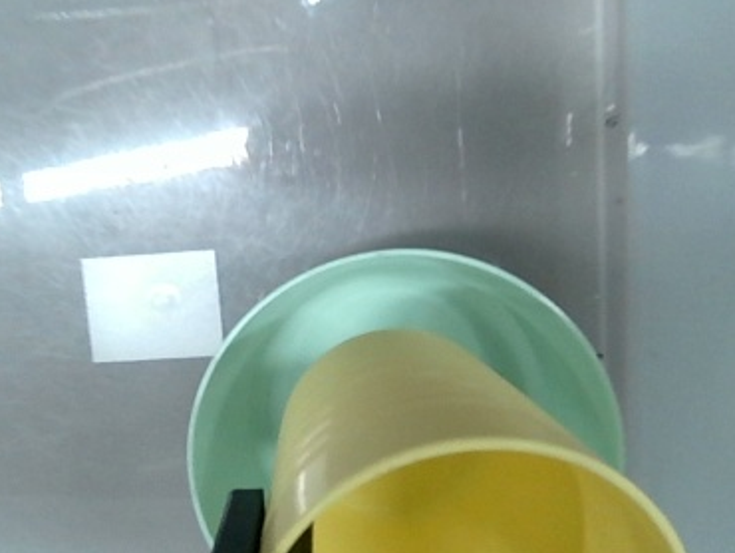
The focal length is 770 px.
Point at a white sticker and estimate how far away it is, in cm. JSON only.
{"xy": [153, 305], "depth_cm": 25.7}
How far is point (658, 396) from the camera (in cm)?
24.2
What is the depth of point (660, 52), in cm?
21.6
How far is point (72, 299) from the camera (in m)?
0.258
